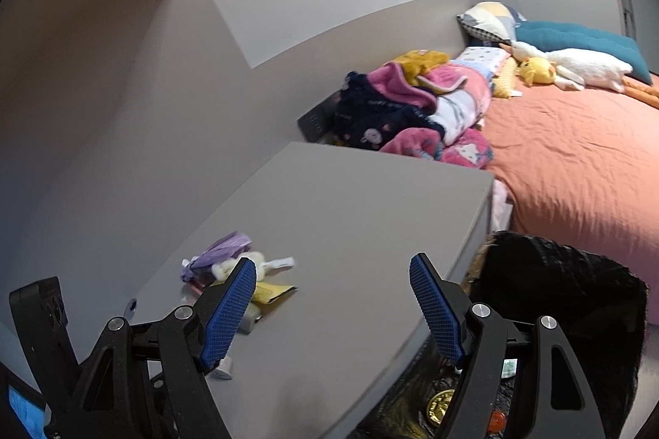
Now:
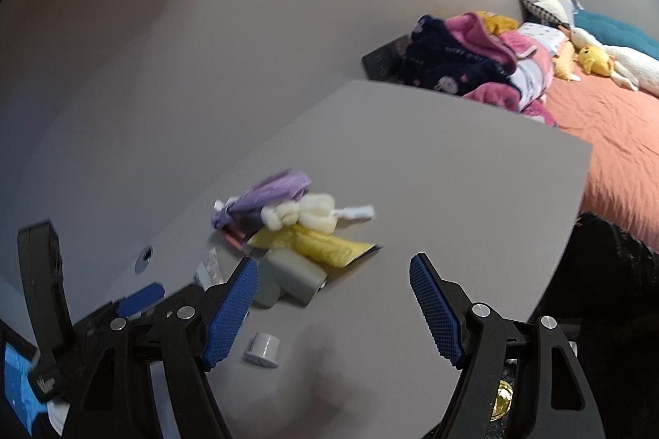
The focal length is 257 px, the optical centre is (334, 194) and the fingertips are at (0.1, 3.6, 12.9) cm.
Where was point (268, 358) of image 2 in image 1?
[223, 370]
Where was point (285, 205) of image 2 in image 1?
[227, 261]
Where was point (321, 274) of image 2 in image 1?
[255, 310]
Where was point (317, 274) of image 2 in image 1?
[252, 310]
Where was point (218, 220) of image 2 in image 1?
[185, 275]
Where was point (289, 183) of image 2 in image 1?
[234, 243]
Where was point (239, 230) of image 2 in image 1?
[201, 282]
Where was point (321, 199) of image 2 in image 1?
[252, 255]
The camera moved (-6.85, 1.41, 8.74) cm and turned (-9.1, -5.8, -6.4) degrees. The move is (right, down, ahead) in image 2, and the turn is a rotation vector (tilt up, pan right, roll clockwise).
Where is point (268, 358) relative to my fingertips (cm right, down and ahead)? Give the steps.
In image 1: (223, 370)
Lens distortion: too large to triangulate
Estimated depth ~ 17.8 cm
Right of the camera ~ -5.5 cm
Down from the camera ~ 13.7 cm
From the fingertips = (right, down, depth) - fingertips = (-5.5, 13.7, 17.8) - (0.1, 3.6, 12.9) = (-5.6, 10.1, 4.9) cm
Between the fingers? no
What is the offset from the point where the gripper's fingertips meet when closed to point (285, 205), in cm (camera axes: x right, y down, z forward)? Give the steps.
In image 1: (227, 261)
Lens distortion: too large to triangulate
Estimated depth ~ 24.7 cm
Right of the camera = (x - centre x) * depth / focal length = (285 - 334) * 24.7 / 257 = -4.7 cm
Down from the camera = (y - centre y) * depth / focal length = (205 - 194) * 24.7 / 257 = 1.1 cm
From the fingertips = (right, down, depth) - fingertips = (-4.7, 1.1, 24.7) - (0.1, 3.6, 12.9) = (-4.8, -2.5, 11.8) cm
Between the fingers? no
